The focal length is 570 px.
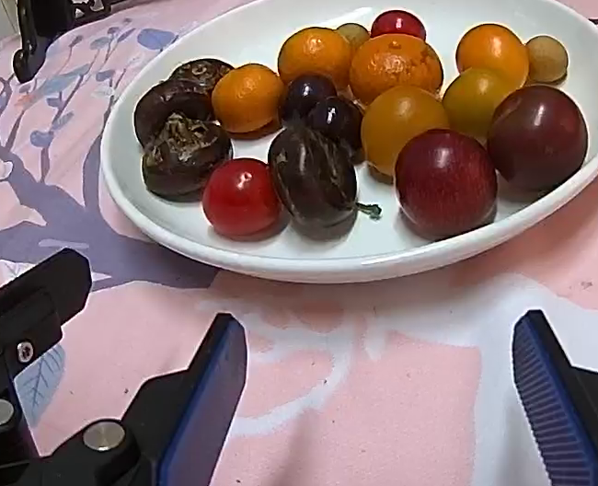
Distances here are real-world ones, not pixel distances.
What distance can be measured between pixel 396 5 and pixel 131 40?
23.0 centimetres

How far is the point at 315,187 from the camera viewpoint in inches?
8.00

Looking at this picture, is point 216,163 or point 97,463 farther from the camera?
point 216,163

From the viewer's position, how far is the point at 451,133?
0.194 metres

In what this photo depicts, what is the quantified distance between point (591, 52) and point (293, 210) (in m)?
0.170

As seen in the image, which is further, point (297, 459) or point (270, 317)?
point (270, 317)

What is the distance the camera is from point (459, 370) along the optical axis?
0.575 ft

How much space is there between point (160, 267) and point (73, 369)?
0.196 feet

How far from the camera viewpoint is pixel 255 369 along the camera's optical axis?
19.7 centimetres

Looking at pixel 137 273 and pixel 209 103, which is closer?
pixel 137 273

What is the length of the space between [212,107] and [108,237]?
0.082 meters

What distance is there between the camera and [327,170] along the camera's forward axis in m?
0.205

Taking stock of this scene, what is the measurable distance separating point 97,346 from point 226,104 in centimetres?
12.9

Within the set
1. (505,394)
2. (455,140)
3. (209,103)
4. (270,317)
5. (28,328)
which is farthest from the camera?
(209,103)

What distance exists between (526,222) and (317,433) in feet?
0.309

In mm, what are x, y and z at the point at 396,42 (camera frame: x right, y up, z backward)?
(45, 95, -255)

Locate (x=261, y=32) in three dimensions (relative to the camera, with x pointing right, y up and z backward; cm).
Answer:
(-2.6, 13.3, -34.4)

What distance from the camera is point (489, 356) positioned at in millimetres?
175

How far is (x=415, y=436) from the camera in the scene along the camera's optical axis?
0.536 ft

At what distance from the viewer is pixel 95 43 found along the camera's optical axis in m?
0.465

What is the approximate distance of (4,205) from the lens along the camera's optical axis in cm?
31.4

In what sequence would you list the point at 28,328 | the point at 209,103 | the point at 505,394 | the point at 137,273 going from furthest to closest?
the point at 209,103 → the point at 137,273 → the point at 505,394 → the point at 28,328

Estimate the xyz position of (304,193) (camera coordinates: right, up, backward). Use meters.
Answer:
(0.002, 0.018, -0.204)
